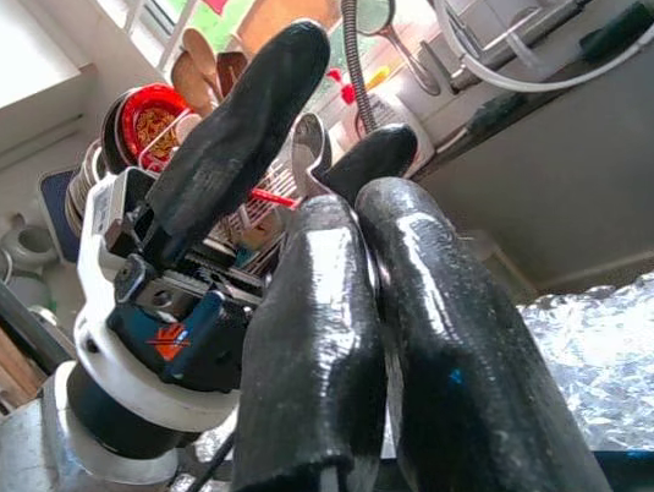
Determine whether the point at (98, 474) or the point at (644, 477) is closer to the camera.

The point at (644, 477).

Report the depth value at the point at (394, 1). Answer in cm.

61.0 centimetres.

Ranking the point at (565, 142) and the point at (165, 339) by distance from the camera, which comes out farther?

The point at (565, 142).

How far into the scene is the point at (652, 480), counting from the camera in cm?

9.4 centimetres.

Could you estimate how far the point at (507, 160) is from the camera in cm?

56.6 centimetres.

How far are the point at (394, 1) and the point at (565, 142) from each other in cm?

27.6 centimetres.

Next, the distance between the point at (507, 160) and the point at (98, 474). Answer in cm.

52.8 centimetres.

